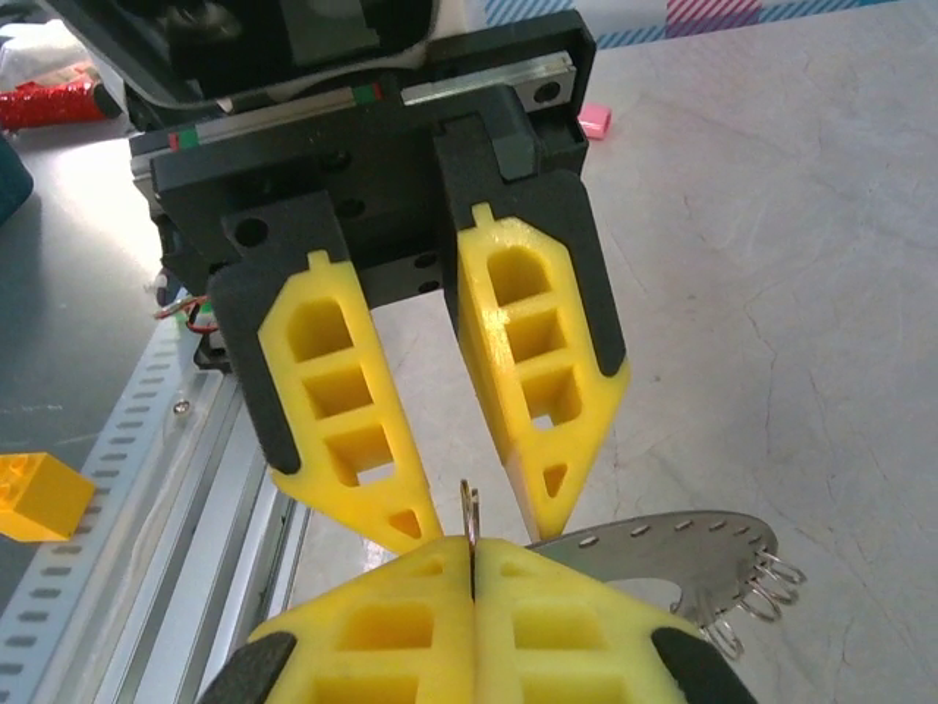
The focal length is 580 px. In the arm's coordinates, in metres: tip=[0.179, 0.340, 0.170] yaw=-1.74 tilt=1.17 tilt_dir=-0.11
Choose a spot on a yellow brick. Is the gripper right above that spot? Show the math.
Yellow brick: at (44, 495)
Going straight down, the gripper lands: below the picture
Gap right in the picture ~ -0.235 m
Gap up in the picture ~ 0.100 m
Picture right, in the arm's axes = (cos(yaw), sin(yaw)) = (cos(-1.74), sin(-1.74)) = (-0.168, -0.986)
Picture up, in the arm's axes = (-sin(yaw), cos(yaw)) = (0.986, -0.168)
Move = gap right * picture right + gap up * picture up = -0.235 * (-0.168, -0.986) + 0.100 * (0.986, -0.168) = (0.138, 0.215) m
Goal = tip + move = (0.179, 0.340) + (0.138, 0.215) = (0.317, 0.555) m
Distance to move = sqrt(0.138**2 + 0.215**2) = 0.255 m
Lined up (within 0.02 m)? 0.255 >= 0.02, so no
